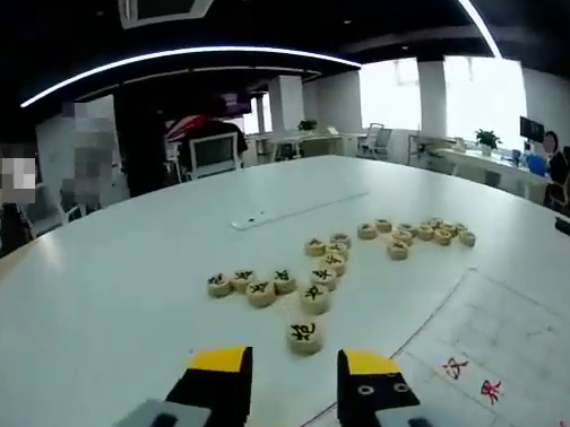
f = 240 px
The camera is separated from the spot at (166,242) by 35.2 cm.
Comparing the spot at (182,233) with the spot at (450,134), the object at greater depth is the spot at (450,134).
From the viewpoint of this photo, the spot at (304,209) is 43.2 cm away.
From where the picture was taken, the spot at (377,119) is about 495.4 cm away.
The spot at (182,233) lies at a distance from the spot at (377,119) of about 559.5 cm.
The distance from the camera to the spot at (247,340) is 16.2 cm.
The distance between the camera and the spot at (285,231) comes out to 34.9 cm.
